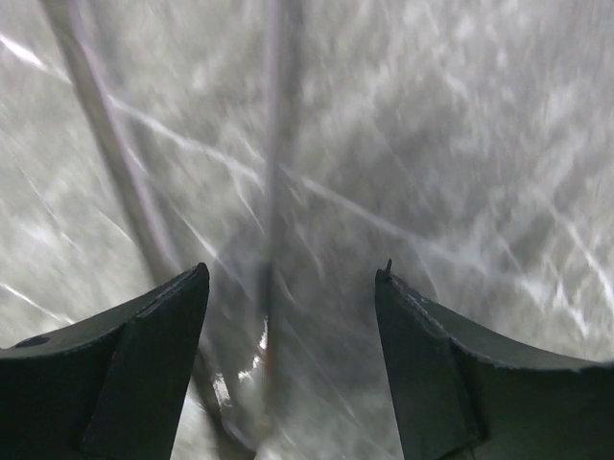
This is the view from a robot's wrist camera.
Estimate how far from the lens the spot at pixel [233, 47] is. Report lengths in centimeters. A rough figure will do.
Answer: Roughly 16 cm from the viewpoint.
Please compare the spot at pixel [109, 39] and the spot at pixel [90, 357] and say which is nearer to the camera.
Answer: The spot at pixel [90, 357], I think.
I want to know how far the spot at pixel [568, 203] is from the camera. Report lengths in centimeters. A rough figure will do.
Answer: 15 cm or so.
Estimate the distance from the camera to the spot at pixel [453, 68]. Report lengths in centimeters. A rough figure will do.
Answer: Roughly 15 cm from the viewpoint.
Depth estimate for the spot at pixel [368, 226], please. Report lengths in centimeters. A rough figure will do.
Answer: The spot at pixel [368, 226] sits about 15 cm away.
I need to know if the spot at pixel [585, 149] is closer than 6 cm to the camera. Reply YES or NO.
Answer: NO
